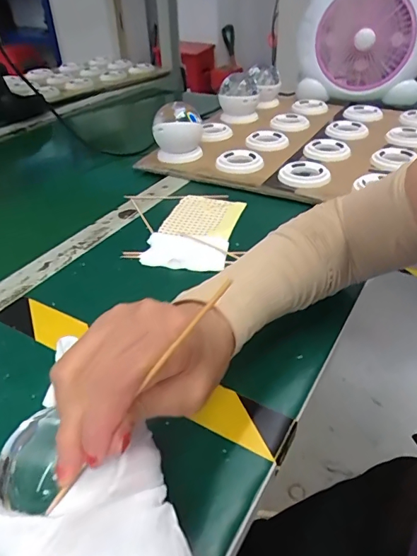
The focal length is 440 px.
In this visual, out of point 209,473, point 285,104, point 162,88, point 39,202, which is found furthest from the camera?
point 162,88

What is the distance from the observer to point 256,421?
12.85 inches

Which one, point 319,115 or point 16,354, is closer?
point 16,354

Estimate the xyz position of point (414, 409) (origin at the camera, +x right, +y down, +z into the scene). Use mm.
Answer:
(576, 367, 1228)

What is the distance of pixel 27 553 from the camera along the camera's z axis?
7.62 inches

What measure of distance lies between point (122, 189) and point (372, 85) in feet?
1.969

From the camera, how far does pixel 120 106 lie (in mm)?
1286

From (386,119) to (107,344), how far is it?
0.828m

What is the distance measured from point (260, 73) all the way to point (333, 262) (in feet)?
2.232

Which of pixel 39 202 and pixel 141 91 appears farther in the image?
pixel 141 91

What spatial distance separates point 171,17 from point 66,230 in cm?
80.5

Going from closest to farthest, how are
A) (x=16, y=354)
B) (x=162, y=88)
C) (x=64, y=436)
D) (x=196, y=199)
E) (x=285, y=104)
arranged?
(x=64, y=436) → (x=16, y=354) → (x=196, y=199) → (x=285, y=104) → (x=162, y=88)

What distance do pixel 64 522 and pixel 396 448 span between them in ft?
3.945

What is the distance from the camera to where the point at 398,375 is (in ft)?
4.101

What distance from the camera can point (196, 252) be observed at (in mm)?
499

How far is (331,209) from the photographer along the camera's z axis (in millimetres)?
384

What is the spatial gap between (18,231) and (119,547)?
840 millimetres

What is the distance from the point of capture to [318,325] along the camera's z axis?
39.4 centimetres

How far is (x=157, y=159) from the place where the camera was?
0.723 metres

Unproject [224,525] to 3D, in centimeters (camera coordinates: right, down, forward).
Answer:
(1.0, 15.0, 26.7)

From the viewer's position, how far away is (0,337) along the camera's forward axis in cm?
40.1

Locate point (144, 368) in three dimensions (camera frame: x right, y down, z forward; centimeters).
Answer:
(-2.9, 4.0, 19.6)

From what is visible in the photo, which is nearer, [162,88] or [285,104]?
[285,104]
